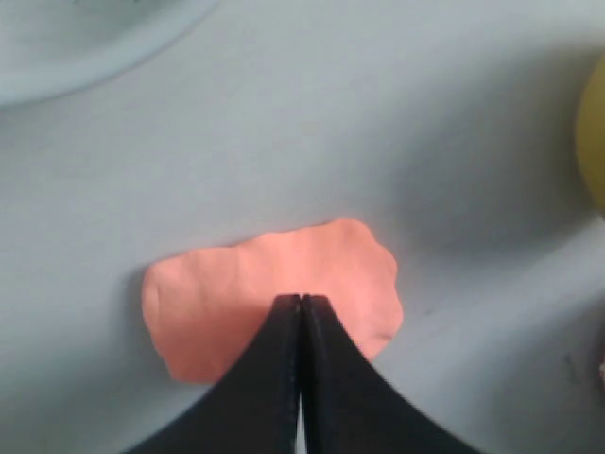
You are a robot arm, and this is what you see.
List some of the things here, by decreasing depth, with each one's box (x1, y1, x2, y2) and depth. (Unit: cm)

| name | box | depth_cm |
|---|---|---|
| white plate | [0, 0, 605, 454] | 13.6 |
| pink cloth | [142, 219, 403, 383] | 13.1 |
| yellow round object | [576, 59, 605, 210] | 11.7 |
| white plate | [0, 0, 216, 107] | 9.2 |

